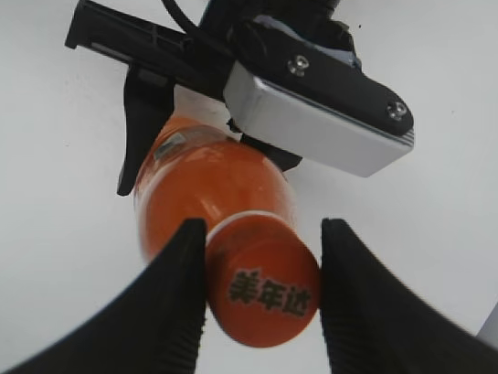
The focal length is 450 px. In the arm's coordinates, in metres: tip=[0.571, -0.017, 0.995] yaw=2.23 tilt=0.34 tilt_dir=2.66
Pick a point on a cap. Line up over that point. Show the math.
Cap: at (263, 294)
Going straight down, the gripper lands at: (265, 254)
Gap right in the picture ≈ -0.003 m
Gap up in the picture ≈ -0.008 m
Picture right, in the arm's axes = (cos(yaw), sin(yaw)) = (cos(2.23), sin(2.23)) = (-0.612, 0.790)
Picture up, in the arm's axes = (-sin(yaw), cos(yaw)) = (-0.790, -0.612)
Move = gap right · picture right + gap up · picture up = -0.003 · (-0.612, 0.790) + (-0.008) · (-0.790, -0.612) = (0.008, 0.003) m
Target = tip + move = (0.571, -0.017) + (0.008, 0.003) = (0.579, -0.014) m
Distance to move = √(0.008² + 0.003²) = 0.009 m
Lined up before moving (within 0.02 m)? 0.009 < 0.02, so yes
